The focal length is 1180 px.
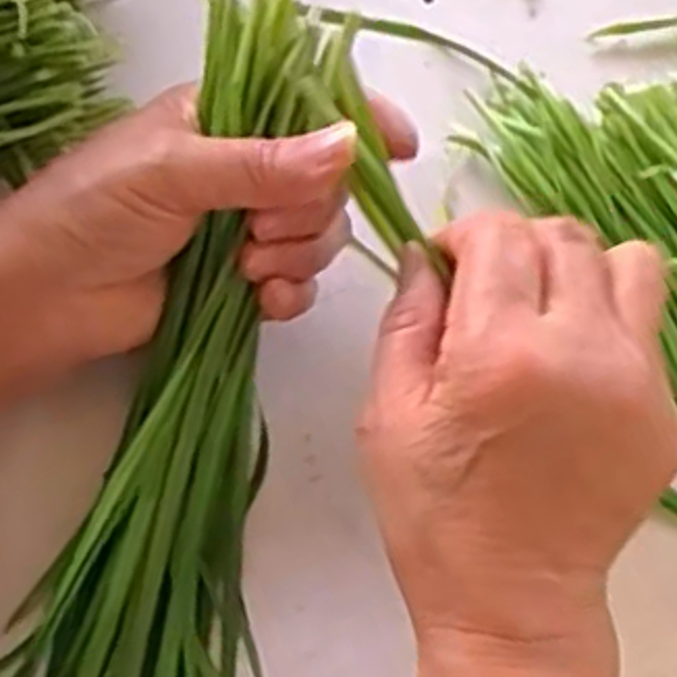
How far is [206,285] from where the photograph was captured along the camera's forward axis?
0.38 m

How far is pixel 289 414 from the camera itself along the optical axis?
412 millimetres

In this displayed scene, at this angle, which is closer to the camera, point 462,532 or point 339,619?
point 462,532

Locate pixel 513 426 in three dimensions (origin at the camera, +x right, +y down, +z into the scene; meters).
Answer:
(0.045, 0.023, 0.310)

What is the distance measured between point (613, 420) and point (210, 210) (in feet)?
0.45

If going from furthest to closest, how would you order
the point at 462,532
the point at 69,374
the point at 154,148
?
1. the point at 69,374
2. the point at 154,148
3. the point at 462,532

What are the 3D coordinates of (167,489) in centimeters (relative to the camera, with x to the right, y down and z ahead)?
(-5.6, 4.9, 37.9)

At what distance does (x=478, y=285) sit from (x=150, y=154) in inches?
4.16

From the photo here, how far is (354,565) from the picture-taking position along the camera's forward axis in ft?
1.31

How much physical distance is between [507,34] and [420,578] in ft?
0.77

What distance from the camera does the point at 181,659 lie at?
1.252 ft

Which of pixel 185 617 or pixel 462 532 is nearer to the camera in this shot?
pixel 462 532

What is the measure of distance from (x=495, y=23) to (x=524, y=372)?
8.16 inches

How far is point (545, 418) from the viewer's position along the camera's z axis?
0.31 meters

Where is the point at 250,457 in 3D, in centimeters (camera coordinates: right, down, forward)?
(-3.0, 4.0, 39.6)

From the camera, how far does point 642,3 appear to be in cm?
47.1

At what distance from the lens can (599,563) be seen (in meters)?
0.33

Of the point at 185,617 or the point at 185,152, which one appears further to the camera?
the point at 185,617

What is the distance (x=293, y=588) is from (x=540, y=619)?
107mm

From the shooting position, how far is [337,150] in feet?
1.12

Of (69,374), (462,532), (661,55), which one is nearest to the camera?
(462,532)

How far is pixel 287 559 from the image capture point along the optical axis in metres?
0.40
